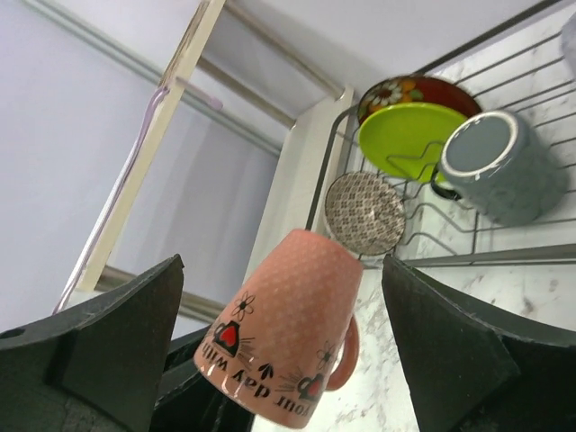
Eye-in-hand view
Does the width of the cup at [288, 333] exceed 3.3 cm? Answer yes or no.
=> yes
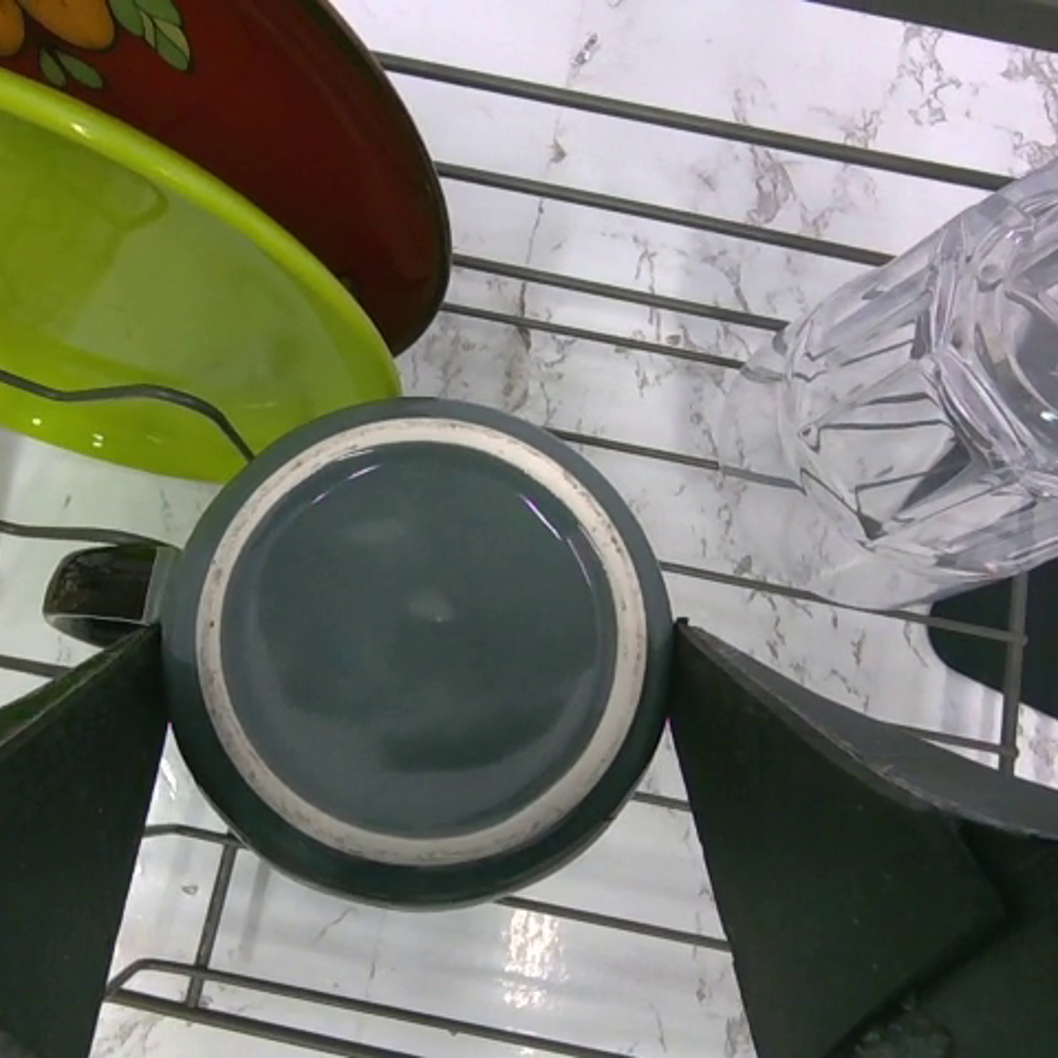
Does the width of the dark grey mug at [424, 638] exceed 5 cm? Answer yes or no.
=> yes
